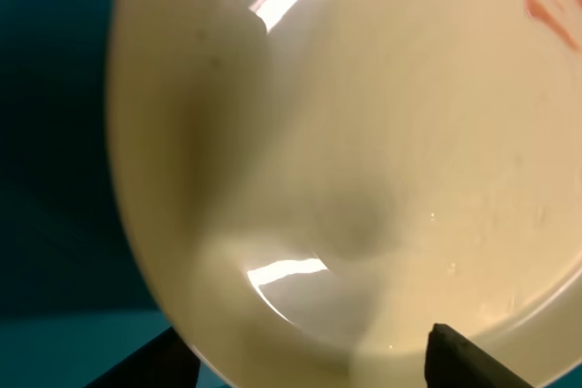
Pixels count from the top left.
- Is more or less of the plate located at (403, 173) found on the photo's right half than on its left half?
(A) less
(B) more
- B
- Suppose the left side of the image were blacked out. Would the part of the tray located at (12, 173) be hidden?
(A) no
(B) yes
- B
